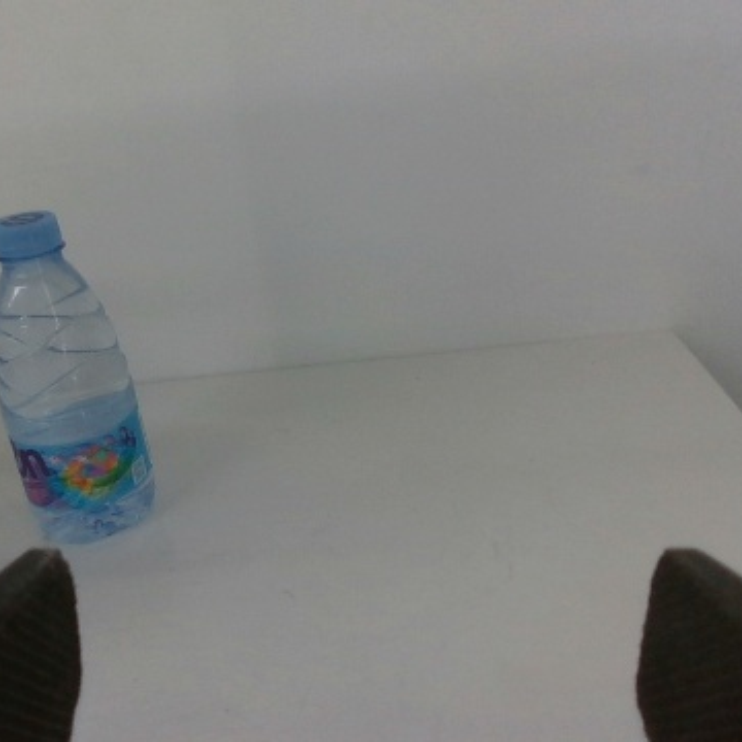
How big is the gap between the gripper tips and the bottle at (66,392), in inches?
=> 13.8 in
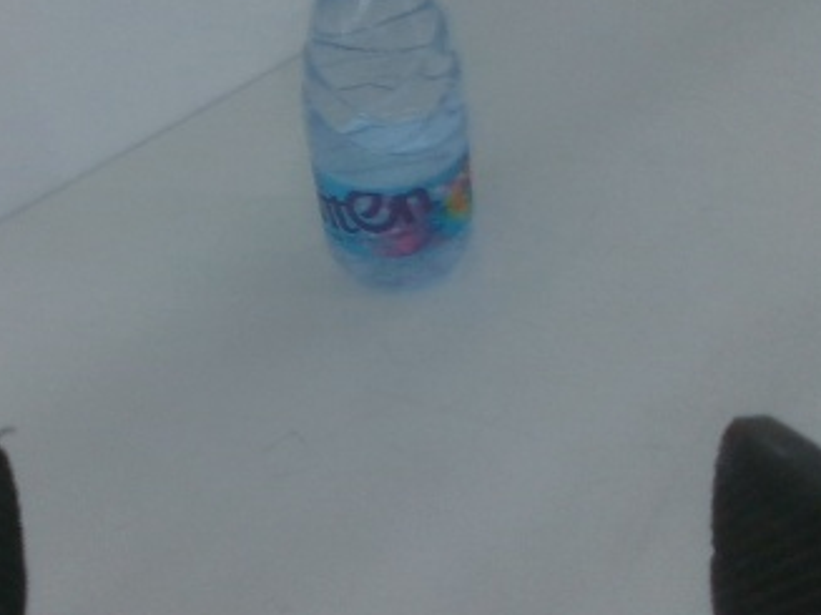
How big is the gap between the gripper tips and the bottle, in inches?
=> 12.3 in
